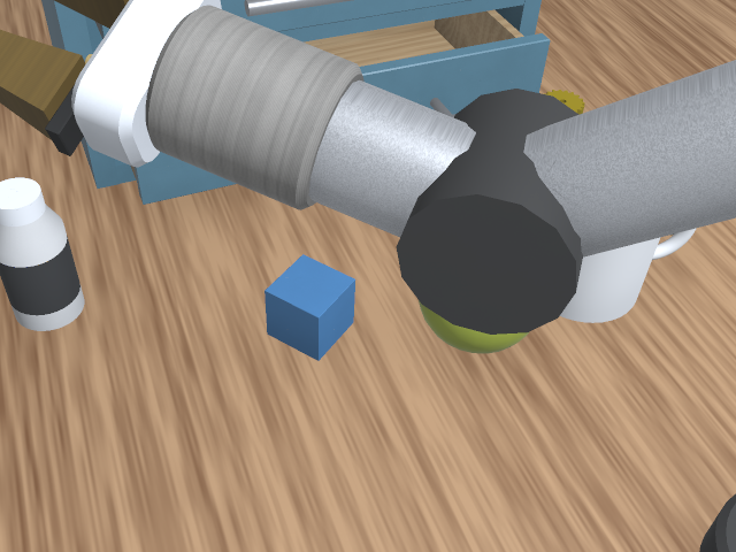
Straight-line distance, the block near 309,306 to the bottle near 33,257 in inches? Use a full sentence. Answer: Between the block near 309,306 and the bottle near 33,257, the distance is 6.6 inches.
For this image, determine the depth of the bottle near 33,257. (in inches) Use a full sentence. Answer: The depth at the bottle near 33,257 is 19.8 inches.
I need to know: is point 327,160 nearer the camera than point 285,413 is? Yes or no? Answer: yes
